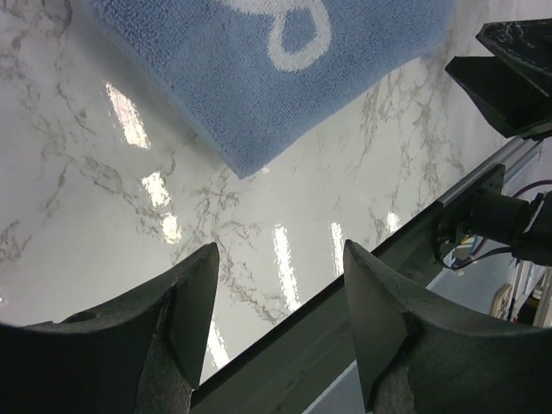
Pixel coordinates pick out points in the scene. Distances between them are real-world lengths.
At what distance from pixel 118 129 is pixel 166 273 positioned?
0.094 meters

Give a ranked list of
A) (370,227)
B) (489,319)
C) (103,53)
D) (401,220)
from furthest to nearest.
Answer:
(401,220), (370,227), (103,53), (489,319)

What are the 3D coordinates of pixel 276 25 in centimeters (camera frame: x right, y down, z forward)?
(0.0, -8.7, 16.6)

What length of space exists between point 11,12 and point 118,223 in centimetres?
9.7

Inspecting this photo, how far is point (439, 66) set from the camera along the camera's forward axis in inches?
13.24

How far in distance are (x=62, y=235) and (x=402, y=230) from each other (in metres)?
0.331

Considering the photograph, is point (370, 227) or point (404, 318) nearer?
point (404, 318)

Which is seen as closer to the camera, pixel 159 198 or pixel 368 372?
pixel 368 372

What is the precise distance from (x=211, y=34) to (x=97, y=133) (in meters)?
0.070

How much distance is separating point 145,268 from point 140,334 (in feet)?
0.451

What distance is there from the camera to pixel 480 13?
36.0cm

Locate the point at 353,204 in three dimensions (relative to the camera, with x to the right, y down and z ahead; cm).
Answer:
(6.9, -0.2, 31.1)

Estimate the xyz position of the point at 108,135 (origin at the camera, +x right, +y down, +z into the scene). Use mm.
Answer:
(-79, -34, 167)

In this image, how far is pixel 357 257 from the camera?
0.127 m

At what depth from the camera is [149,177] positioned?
0.186 metres

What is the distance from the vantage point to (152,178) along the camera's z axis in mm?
187

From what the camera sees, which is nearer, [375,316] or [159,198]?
[375,316]

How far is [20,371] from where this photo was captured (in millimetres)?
44

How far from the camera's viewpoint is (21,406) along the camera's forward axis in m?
0.044

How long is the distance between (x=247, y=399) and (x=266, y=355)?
0.040 meters

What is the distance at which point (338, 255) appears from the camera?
1.046ft

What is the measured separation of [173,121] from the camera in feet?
0.608

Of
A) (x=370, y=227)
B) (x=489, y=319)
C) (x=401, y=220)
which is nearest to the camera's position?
(x=489, y=319)
